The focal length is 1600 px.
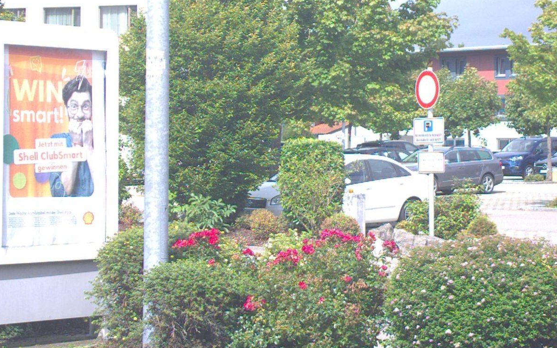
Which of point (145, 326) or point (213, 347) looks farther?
point (145, 326)

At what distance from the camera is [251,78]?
2639 centimetres

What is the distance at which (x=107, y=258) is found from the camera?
1380cm

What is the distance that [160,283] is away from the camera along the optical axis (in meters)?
11.7

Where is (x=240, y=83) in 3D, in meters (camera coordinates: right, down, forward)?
(-0.63, -1.48, 26.37)

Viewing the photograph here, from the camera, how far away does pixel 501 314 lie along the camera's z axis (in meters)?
10.1

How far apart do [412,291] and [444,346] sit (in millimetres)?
513

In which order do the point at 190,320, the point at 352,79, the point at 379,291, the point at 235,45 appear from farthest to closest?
the point at 352,79 > the point at 235,45 > the point at 190,320 > the point at 379,291

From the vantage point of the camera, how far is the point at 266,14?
26927 millimetres

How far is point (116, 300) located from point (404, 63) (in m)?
20.4

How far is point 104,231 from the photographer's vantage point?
1381 cm

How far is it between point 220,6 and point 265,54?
110 cm

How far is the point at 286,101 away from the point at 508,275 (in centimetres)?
1666

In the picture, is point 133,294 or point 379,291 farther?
point 133,294

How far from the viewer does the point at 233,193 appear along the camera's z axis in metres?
26.9

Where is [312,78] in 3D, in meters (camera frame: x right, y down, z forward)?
(0.59, -1.63, 27.63)

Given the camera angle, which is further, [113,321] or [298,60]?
[298,60]

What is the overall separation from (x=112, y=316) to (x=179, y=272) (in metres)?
1.66

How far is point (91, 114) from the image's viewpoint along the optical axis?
13.7m

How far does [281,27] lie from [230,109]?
5.46ft

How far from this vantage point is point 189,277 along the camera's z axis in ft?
37.9

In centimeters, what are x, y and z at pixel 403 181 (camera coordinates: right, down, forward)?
(234, 14, 3003)

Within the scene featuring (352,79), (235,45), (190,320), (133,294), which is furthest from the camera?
(352,79)
